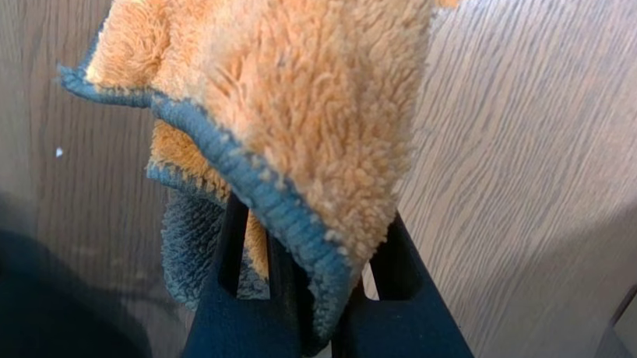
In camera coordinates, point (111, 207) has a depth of 48.6 centimeters.
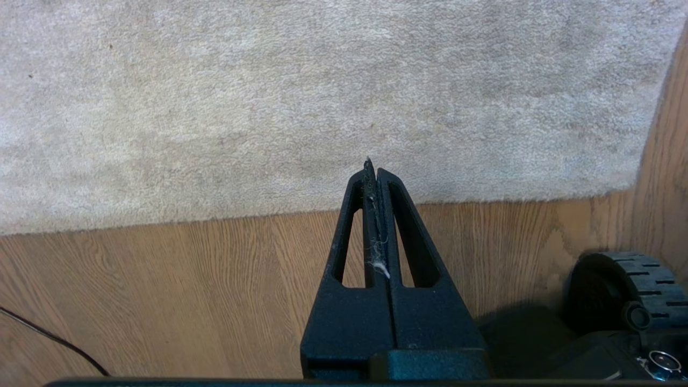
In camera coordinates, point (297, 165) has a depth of 45.5 centimeters.
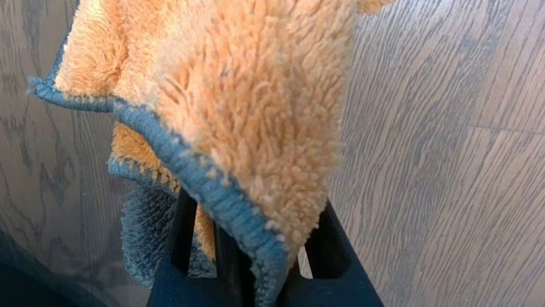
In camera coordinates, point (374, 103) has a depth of 44.4 centimeters.
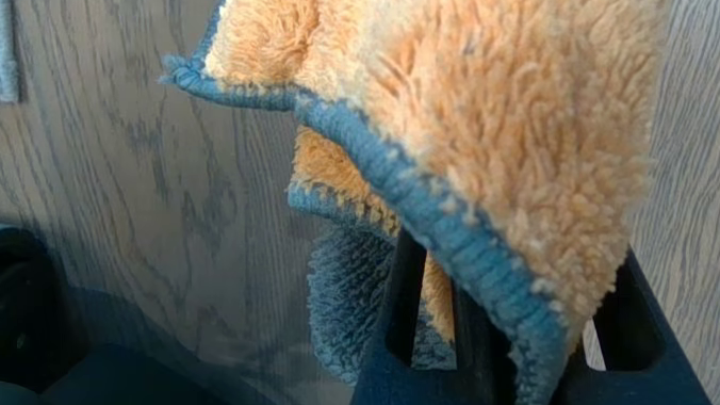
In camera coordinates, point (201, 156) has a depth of 48.2 centimeters.
